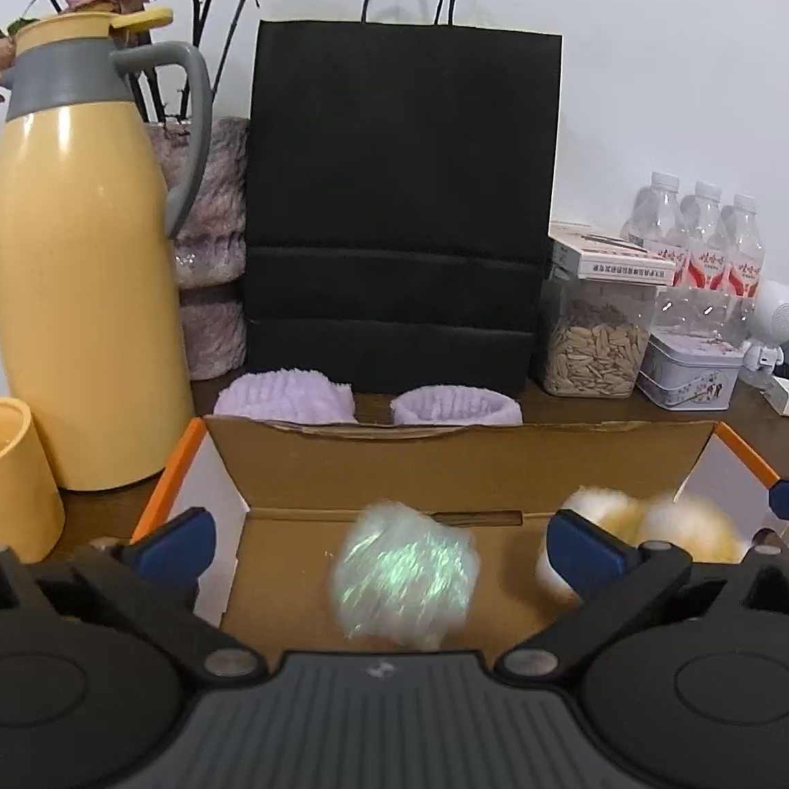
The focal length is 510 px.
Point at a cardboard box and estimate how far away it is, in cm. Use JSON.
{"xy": [284, 490], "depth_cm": 29.2}
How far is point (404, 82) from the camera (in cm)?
35.3
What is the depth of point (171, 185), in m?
0.359
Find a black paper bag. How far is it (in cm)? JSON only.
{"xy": [402, 149], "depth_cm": 37.7}
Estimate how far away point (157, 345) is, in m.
0.312
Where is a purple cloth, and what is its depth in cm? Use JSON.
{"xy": [425, 404], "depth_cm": 34.8}
